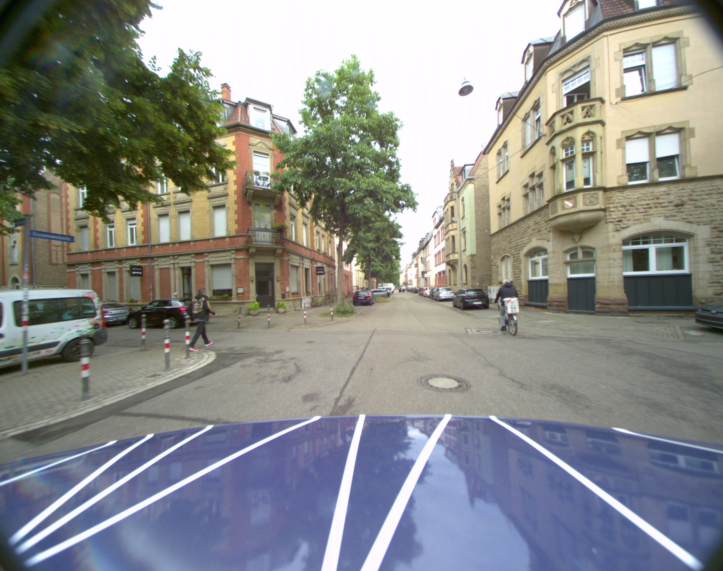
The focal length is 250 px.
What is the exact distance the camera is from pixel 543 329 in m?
9.45

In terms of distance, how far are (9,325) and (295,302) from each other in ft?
45.4

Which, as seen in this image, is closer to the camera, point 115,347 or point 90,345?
point 90,345

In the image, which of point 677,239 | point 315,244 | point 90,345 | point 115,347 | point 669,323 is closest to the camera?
point 90,345

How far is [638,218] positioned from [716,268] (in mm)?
3170

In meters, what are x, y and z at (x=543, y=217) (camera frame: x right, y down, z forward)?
(9.17, -3.56, 12.86)

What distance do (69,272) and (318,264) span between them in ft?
80.9

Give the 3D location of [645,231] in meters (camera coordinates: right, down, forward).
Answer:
(11.41, -2.29, 10.24)

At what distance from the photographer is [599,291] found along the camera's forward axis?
1093 cm

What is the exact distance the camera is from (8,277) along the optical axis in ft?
76.2

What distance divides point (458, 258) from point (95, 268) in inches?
1320

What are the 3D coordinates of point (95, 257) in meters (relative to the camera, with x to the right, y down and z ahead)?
(-20.67, -2.39, 19.61)

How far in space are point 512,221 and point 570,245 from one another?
5.21 m

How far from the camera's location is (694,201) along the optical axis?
9.83m

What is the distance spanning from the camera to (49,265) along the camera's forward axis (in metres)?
23.7

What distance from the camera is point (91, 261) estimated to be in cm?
1940

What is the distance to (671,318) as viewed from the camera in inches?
395

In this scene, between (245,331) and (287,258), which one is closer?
(245,331)

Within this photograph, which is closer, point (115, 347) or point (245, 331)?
point (115, 347)

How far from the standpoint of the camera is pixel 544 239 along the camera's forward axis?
42.4ft

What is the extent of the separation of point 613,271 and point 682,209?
3211mm

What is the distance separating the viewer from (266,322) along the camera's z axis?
13718 mm

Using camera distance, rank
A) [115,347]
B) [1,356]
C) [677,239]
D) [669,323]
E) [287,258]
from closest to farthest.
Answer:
[1,356], [115,347], [669,323], [677,239], [287,258]
